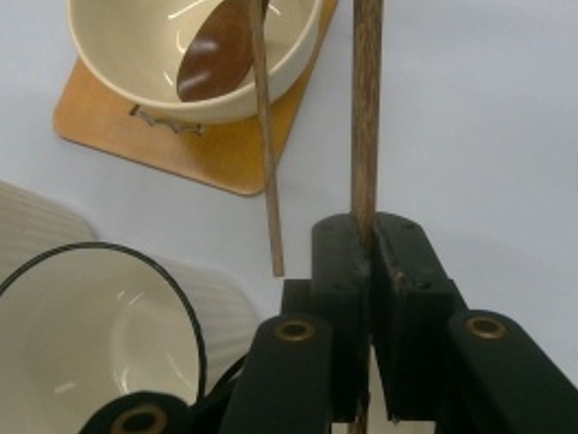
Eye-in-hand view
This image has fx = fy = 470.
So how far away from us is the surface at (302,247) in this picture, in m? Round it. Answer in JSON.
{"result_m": 0.26}
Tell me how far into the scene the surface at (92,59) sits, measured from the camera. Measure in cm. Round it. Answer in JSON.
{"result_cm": 22}
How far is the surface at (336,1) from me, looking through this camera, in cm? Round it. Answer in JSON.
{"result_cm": 28}
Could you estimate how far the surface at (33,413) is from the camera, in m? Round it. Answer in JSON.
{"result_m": 0.19}
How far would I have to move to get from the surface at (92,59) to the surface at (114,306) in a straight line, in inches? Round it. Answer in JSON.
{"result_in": 5}
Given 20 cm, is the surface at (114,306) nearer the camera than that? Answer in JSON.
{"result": false}
